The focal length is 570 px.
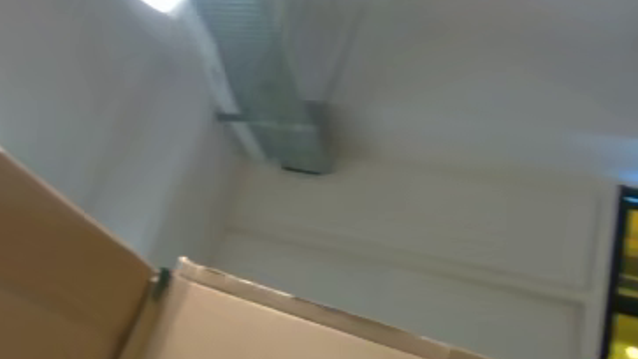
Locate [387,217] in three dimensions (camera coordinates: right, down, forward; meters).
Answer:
(0.365, 0.206, 3.124)

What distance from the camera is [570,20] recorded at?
2.30 m

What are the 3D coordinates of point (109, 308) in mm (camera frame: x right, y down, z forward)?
(-348, 215, 921)

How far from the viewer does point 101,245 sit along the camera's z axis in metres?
0.88

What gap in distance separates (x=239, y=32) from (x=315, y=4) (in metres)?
0.41

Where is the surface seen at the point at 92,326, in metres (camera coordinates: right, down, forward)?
(-0.366, 0.236, 0.890)

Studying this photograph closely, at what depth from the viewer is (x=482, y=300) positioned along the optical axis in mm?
2762

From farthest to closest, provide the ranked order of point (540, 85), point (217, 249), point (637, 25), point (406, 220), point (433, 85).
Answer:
point (217, 249) > point (406, 220) > point (433, 85) > point (540, 85) > point (637, 25)

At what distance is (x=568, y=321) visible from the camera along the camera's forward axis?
8.552 ft

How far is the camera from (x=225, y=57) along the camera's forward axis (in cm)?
277.5

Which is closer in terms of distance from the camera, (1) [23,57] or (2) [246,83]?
(1) [23,57]

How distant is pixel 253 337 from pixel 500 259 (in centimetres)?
208.1

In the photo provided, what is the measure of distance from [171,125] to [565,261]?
2077 mm

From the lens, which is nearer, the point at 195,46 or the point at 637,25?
the point at 637,25

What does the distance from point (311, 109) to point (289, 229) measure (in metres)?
0.70

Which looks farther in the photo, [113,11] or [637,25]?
[113,11]

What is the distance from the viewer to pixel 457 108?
2880 millimetres

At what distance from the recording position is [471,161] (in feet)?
10.21

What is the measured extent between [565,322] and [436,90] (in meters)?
1.23

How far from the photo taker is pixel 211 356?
99.7 centimetres

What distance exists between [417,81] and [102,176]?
63.81 inches

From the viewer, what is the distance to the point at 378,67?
2.90 meters

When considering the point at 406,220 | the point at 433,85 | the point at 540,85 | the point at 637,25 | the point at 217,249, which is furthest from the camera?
the point at 217,249
